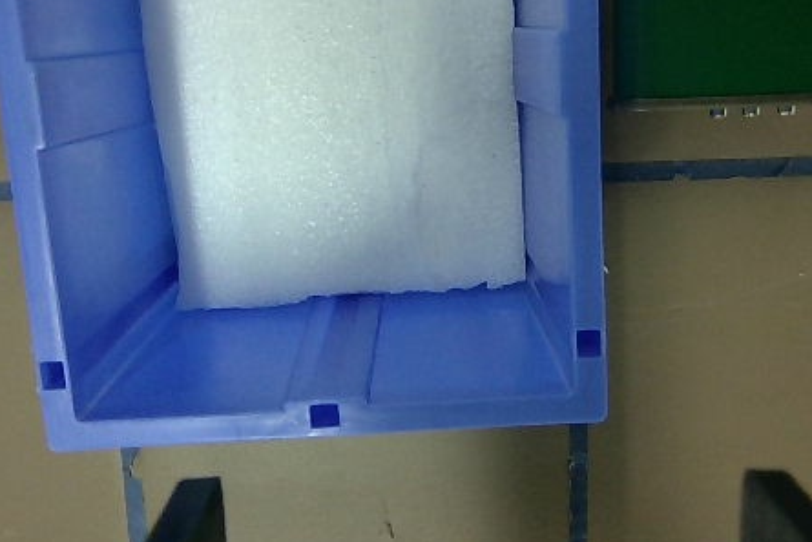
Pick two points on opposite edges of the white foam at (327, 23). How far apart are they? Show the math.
Actual size ≈ 16.6 cm
Opposite edges: (144, 29), (511, 17)
Size in the image = √((511 − 144)² + (29 − 17)²) = 367 px
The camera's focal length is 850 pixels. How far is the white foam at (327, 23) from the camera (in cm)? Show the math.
Distance = focal length × actual size / size in the image = 850 × 16.6 / 367 = 38.4 cm
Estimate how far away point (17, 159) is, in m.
0.302
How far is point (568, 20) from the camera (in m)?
0.291
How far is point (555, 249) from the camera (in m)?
0.332
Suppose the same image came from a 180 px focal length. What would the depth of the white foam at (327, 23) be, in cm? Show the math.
Distance = focal length × actual size / size in the image = 180 × 16.6 / 367 = 8.1 cm
